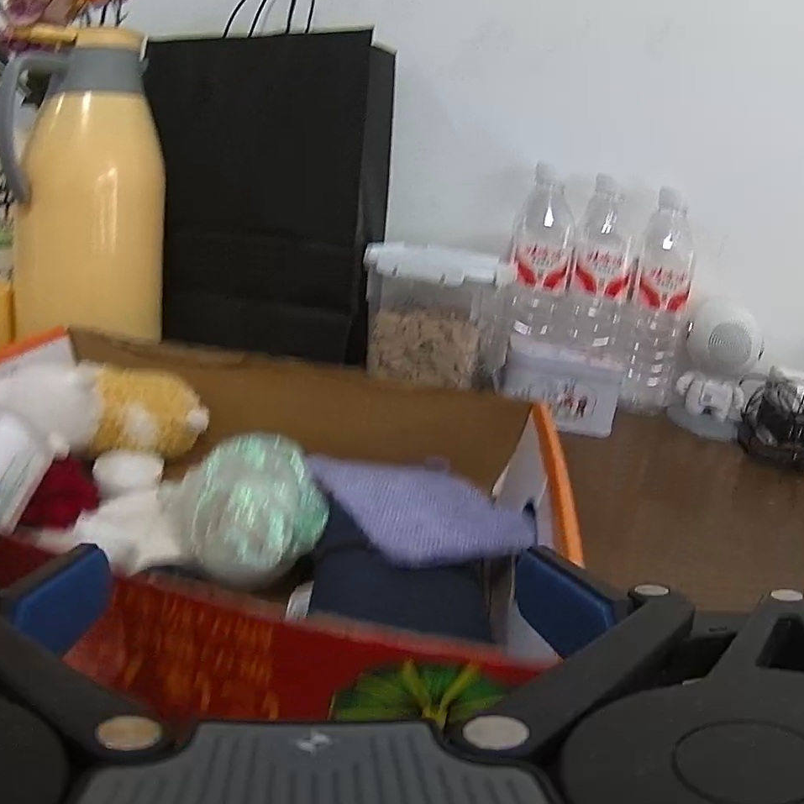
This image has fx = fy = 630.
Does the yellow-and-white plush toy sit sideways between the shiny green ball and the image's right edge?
no
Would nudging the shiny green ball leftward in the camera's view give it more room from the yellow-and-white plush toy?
no
